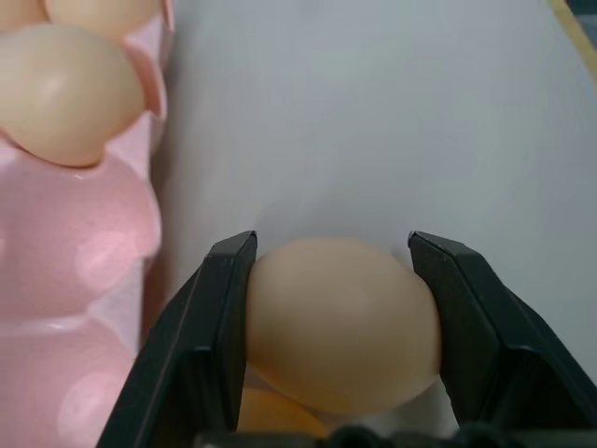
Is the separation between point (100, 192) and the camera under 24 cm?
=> yep
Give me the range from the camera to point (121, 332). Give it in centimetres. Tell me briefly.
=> Maybe 7.8 cm.
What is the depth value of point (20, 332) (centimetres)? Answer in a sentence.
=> It's about 8.8 cm away.
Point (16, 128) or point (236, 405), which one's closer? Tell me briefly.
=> Closer: point (236, 405)
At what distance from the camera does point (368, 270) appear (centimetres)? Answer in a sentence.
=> Its depth is about 8.2 cm.
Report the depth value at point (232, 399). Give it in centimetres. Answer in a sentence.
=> The camera is 6.7 cm from point (232, 399).
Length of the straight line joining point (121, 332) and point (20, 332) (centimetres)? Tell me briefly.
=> About 3.1 cm apart.
